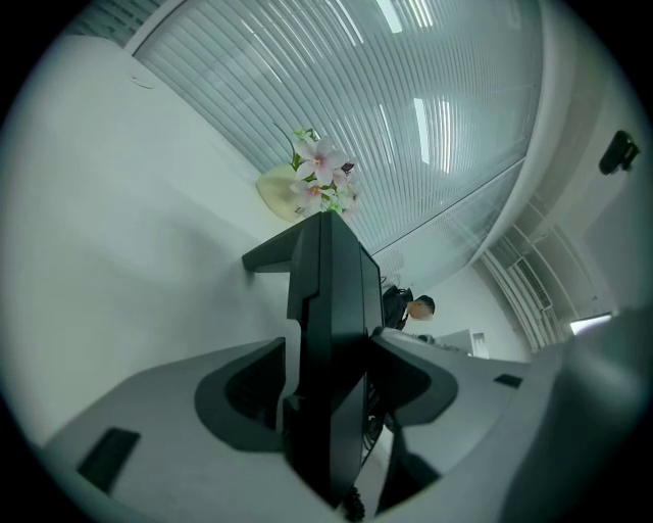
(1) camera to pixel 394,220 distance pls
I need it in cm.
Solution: 67.5 centimetres
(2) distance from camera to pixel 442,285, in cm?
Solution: 219.8 centimetres
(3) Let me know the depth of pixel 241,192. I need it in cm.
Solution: 20.6 centimetres
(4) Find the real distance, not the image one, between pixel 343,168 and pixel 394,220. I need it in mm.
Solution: 501 millimetres
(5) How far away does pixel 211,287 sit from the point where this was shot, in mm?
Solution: 98 millimetres
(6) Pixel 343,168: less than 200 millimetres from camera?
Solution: no
